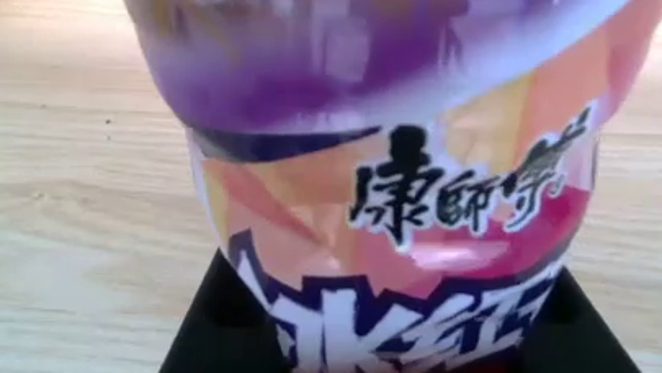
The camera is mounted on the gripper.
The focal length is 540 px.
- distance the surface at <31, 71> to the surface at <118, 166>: 12 cm
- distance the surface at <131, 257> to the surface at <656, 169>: 27 cm
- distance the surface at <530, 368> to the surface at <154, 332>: 17 cm
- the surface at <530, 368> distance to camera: 8 cm
